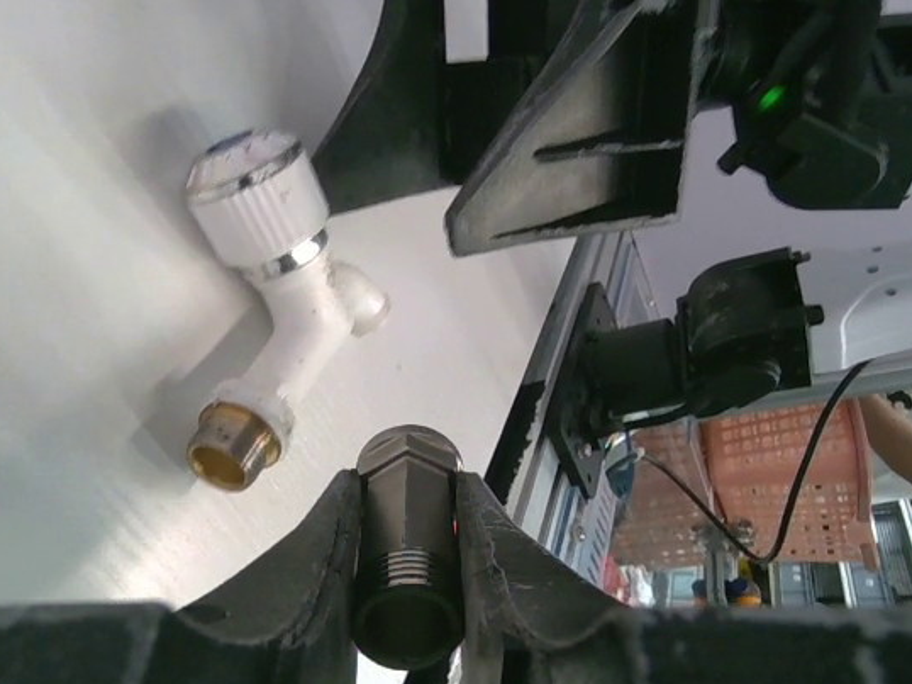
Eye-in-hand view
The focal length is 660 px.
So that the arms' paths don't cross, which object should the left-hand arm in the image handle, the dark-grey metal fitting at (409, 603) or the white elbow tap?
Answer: the white elbow tap
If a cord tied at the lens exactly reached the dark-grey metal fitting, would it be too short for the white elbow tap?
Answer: yes
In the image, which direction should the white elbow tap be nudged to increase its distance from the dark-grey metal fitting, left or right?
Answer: left
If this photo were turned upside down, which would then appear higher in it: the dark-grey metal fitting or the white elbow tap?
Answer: the dark-grey metal fitting
